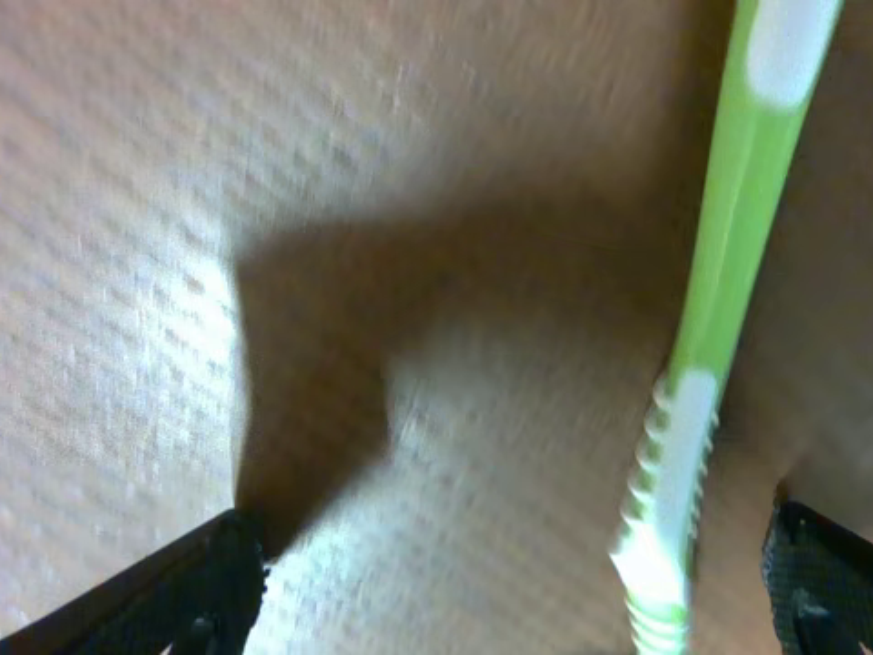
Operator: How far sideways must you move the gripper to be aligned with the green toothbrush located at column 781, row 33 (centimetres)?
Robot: right: 3.2 cm
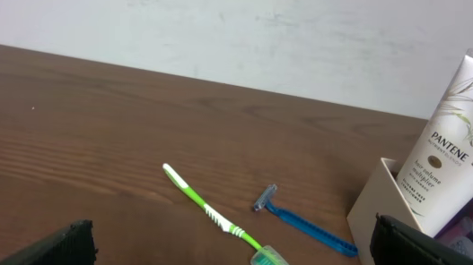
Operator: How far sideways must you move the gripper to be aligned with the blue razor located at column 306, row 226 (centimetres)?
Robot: right: 8.6 cm
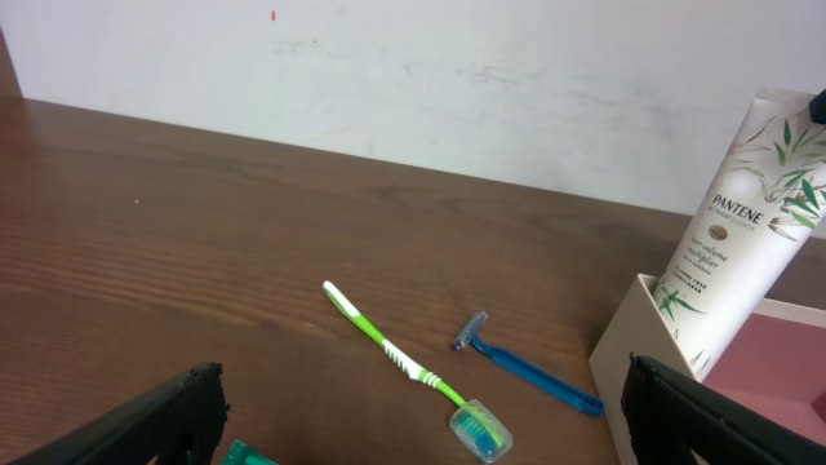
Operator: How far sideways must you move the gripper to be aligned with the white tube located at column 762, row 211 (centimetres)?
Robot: right: 18.6 cm
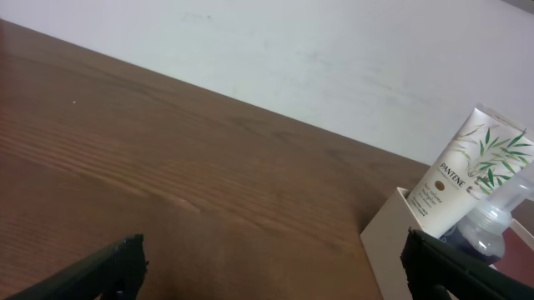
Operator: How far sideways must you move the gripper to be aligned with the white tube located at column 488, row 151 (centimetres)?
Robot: right: 20.4 cm
